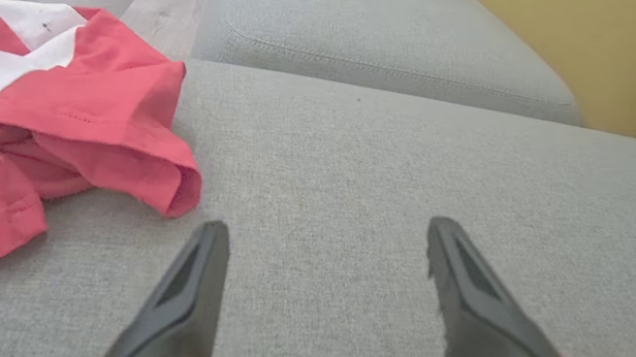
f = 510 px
Which is at less depth: the spot at pixel x=117, y=42 or the spot at pixel x=393, y=282?
(a) the spot at pixel x=117, y=42
(b) the spot at pixel x=393, y=282
(b) the spot at pixel x=393, y=282

I'd like the distance from the camera to the spot at pixel x=14, y=86.
(a) 464 mm
(b) 893 mm
(c) 241 mm
(d) 1720 mm
(c) 241 mm

Quick check: how far is the spot at pixel x=117, y=42 from the spot at pixel x=248, y=3?
(a) 396 mm
(b) 220 mm
(c) 68 mm
(d) 123 mm
(a) 396 mm

Checking: how far is the spot at pixel x=335, y=271 from the spot at pixel x=364, y=291?
18 mm

